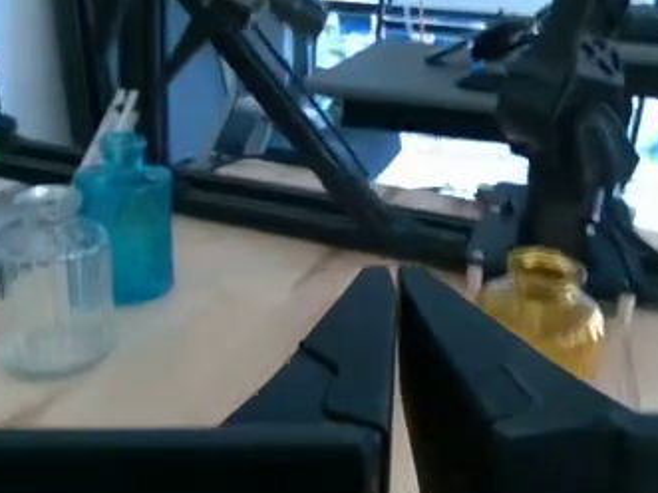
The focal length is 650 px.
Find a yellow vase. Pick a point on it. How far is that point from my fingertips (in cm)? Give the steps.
Where the fingertips would meet: pixel (396, 292), depth ≈ 10.9 cm
Yellow vase: pixel (535, 301), depth ≈ 29.8 cm
Ahead = object depth - fingertip depth = 29.8 - 10.9 = 18.9 cm
Right of the fingertips ≈ 8.3 cm
Down from the fingertips ≈ 3.6 cm
Total distance = √(ahead² + right² + down²) = √(18.9² + 8.3² + 3.6²) = 21.0 cm
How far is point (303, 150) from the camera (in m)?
0.527
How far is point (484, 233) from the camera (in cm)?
51.9
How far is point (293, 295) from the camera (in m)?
0.462
